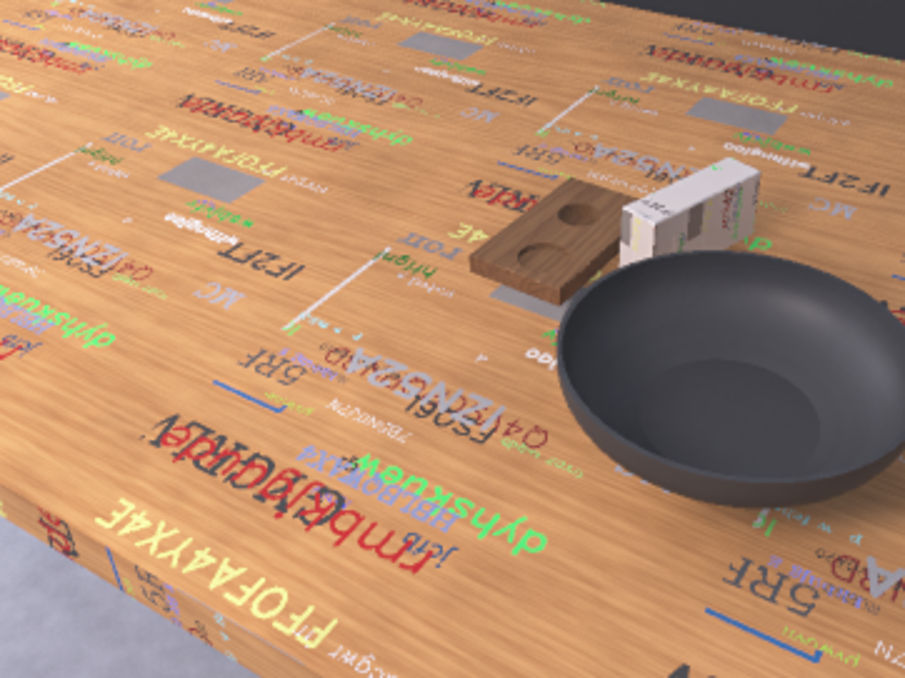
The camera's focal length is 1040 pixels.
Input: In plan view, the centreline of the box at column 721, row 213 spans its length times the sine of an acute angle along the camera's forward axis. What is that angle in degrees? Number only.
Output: 37
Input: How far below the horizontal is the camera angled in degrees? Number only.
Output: 38
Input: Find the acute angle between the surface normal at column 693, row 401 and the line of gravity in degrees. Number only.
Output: 0
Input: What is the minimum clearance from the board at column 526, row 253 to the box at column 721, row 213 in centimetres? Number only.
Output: 0.9
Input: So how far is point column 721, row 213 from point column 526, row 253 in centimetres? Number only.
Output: 10.4
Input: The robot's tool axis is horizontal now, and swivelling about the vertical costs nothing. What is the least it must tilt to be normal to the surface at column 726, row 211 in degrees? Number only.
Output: 0
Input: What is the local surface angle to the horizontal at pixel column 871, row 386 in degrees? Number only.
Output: 39
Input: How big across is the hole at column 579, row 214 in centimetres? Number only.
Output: 2.4
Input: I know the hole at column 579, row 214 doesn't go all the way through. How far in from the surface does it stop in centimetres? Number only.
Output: 0.8
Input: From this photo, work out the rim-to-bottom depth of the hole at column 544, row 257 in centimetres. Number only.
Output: 0.4
